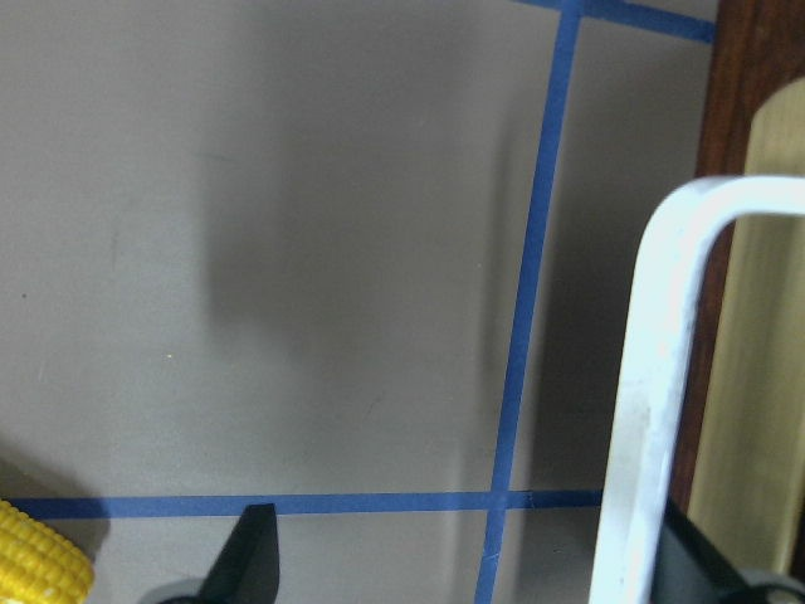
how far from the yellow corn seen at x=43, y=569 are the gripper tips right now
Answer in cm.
I estimate 17.2 cm.
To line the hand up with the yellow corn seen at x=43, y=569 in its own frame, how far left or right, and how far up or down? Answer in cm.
Shift 15.3 cm to the left and 5.2 cm down.
